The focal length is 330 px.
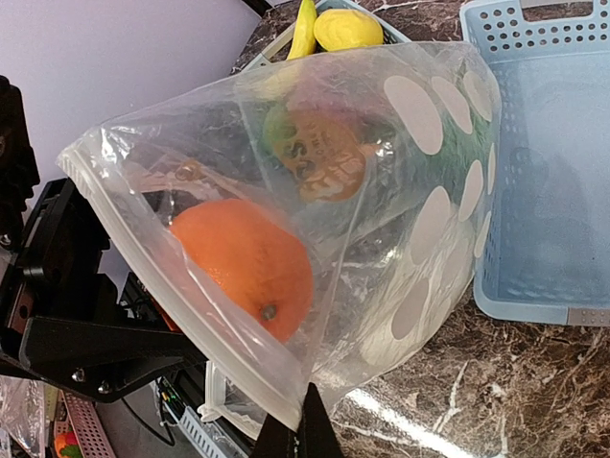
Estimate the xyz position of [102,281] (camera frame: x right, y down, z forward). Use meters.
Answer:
(-0.114, 0.030, 0.159)

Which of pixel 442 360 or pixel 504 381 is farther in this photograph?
pixel 442 360

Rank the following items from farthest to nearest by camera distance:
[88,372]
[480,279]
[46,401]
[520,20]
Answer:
[46,401] → [520,20] → [480,279] → [88,372]

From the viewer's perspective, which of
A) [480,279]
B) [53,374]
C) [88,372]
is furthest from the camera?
[480,279]

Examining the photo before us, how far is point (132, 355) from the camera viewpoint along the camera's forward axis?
0.105m

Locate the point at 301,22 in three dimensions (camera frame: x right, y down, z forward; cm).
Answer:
(-0.3, -26.2, 36.2)

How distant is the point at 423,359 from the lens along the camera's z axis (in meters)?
0.271

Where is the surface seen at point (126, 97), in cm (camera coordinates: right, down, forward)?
(-35.7, -26.4, 55.5)

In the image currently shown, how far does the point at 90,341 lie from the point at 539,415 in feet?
1.014

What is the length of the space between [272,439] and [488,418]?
252mm

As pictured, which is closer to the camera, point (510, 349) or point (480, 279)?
point (480, 279)

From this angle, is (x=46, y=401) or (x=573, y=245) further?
(x=46, y=401)

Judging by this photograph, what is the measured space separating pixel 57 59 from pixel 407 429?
768 mm

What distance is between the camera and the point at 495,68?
0.966 ft

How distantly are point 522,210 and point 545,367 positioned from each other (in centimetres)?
13.8

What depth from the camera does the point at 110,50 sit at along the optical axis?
0.501 metres

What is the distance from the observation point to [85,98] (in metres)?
0.497

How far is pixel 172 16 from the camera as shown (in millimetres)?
568

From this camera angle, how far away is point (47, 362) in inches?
3.37

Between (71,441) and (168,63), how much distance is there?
2.859ft

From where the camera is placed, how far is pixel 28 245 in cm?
11.3

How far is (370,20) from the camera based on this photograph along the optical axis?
293mm

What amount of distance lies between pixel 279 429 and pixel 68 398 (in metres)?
0.872
